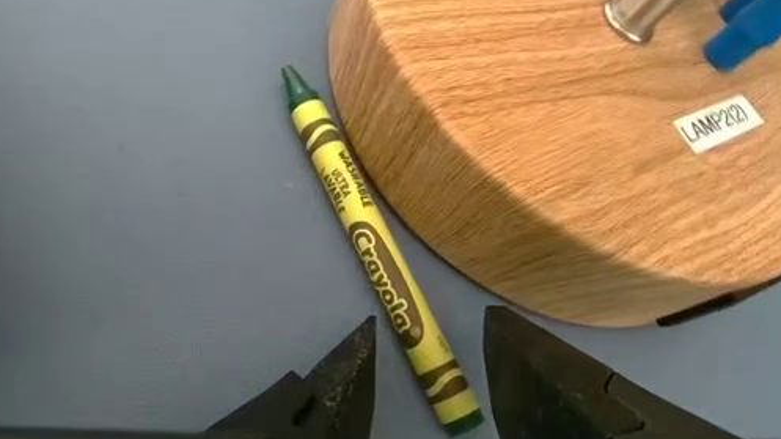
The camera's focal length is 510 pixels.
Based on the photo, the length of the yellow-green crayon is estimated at 9.0 centimeters.
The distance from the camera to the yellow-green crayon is 10.9 centimeters.
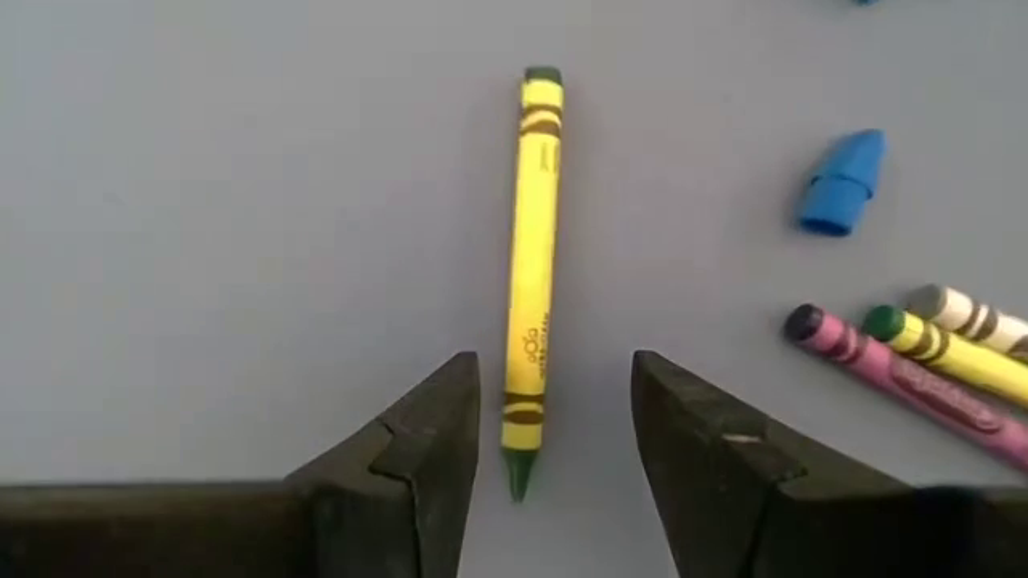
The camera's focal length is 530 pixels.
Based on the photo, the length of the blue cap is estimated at 2.4 centimeters.
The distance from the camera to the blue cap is 11.0 centimeters.
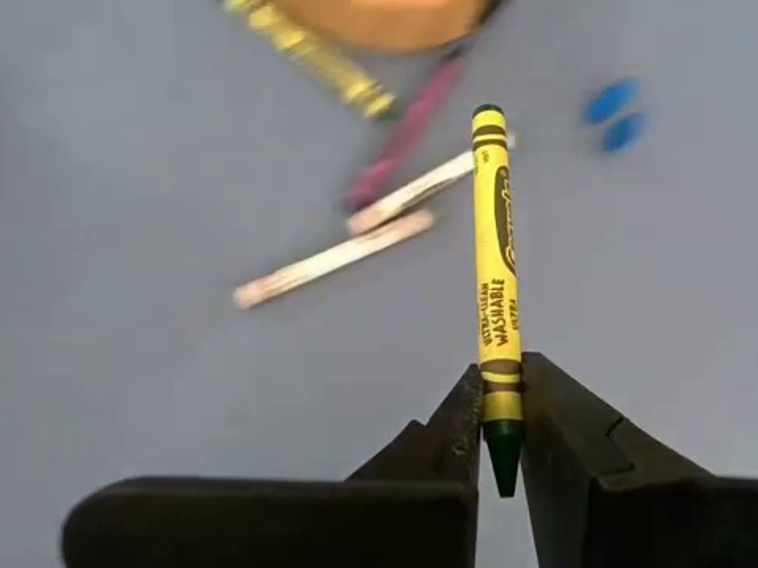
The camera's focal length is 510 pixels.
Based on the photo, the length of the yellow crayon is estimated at 8.1 centimeters.
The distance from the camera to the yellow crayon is 10.3 centimeters.
